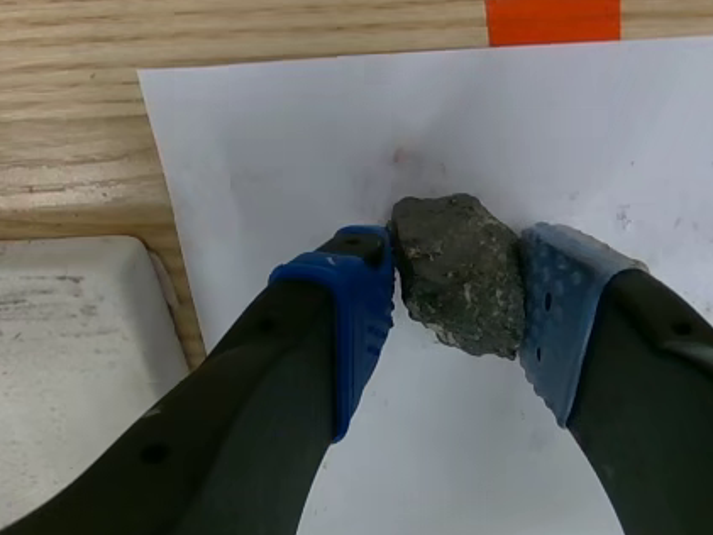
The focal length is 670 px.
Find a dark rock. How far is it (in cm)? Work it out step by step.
Location: (456, 254)
Edge pixels: (401, 284), (519, 271)
Apparent size = sqrt((519 - 401)^2 + (284 - 271)^2) = 119 px
True size ≈ 2.2 cm
Depth = focal length * true size / apparent size = 670 * 2.2 / 119 = 12.4 cm
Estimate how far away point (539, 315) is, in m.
0.124
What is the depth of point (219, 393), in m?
0.085
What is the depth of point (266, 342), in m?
0.097
